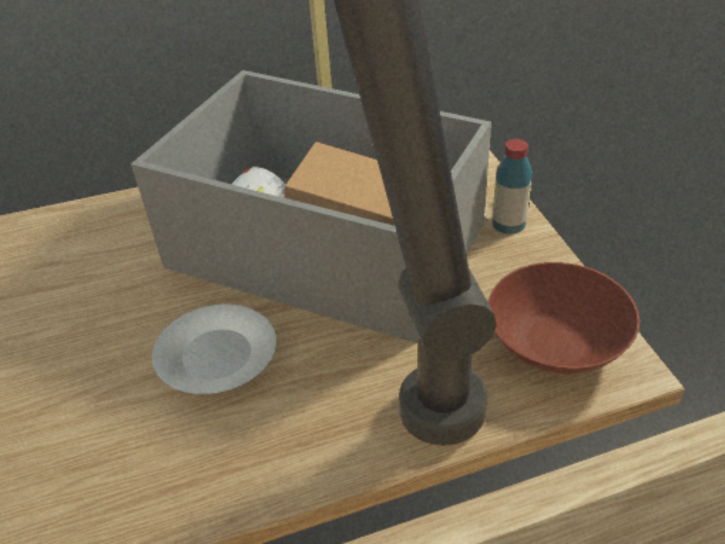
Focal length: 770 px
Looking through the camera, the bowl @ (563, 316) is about 96.9 cm away.
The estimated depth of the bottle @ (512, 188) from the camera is 105.4 cm.
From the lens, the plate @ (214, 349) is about 96.2 cm away.
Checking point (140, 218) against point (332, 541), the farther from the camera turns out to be point (332, 541).
